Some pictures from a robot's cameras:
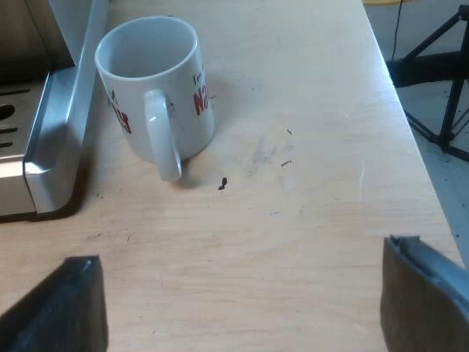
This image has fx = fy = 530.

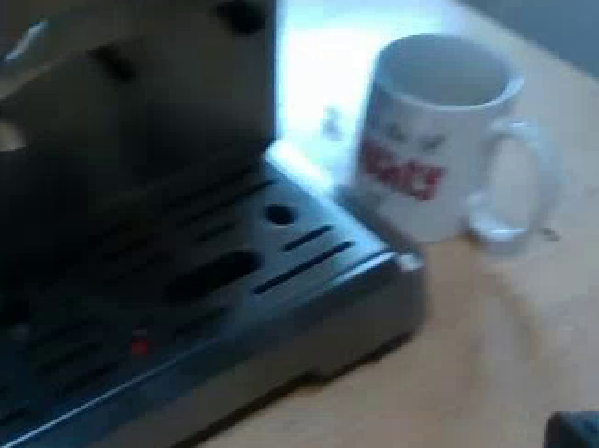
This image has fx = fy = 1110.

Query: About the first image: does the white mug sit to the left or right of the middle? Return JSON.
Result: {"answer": "left"}
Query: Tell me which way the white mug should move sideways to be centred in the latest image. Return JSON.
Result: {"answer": "left"}
